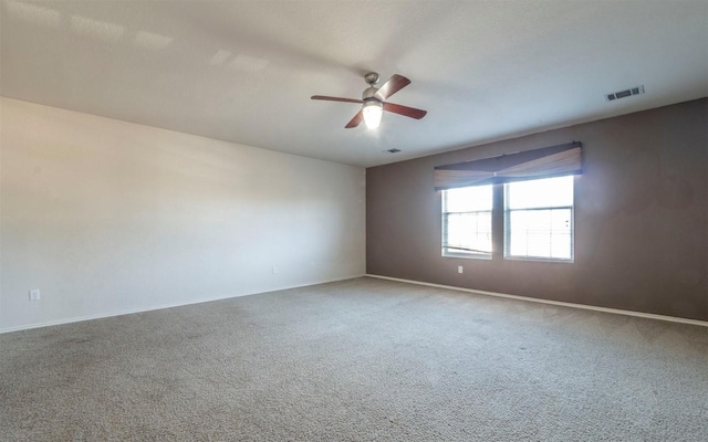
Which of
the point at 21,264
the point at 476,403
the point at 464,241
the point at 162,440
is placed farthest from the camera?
the point at 464,241

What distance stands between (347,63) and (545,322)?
3551 mm

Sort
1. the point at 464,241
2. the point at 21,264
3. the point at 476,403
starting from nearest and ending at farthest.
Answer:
1. the point at 476,403
2. the point at 21,264
3. the point at 464,241

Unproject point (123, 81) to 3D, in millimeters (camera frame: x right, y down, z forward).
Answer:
(-2261, -1372, 2992)

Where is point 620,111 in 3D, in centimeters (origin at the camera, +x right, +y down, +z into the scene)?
(328, -136, 377)

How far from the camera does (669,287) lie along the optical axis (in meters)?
3.59

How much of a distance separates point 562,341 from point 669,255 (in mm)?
1974

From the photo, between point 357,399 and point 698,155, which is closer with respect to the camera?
point 357,399

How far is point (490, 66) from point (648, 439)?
9.21 ft

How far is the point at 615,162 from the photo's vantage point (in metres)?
3.94

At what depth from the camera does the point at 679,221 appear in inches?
140

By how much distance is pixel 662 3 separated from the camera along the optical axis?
199cm

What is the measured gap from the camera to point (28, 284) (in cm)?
347

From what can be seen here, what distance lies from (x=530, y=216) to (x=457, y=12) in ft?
11.7

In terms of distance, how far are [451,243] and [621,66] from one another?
135 inches

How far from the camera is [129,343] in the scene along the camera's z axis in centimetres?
301

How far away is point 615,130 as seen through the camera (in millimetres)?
3943

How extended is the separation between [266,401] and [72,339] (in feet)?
8.29

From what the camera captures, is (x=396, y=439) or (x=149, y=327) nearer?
(x=396, y=439)

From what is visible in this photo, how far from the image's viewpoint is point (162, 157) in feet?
14.4

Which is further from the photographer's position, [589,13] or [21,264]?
[21,264]

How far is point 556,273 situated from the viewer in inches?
172

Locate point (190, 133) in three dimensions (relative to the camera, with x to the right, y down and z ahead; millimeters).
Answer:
(-2449, -1320, 4582)
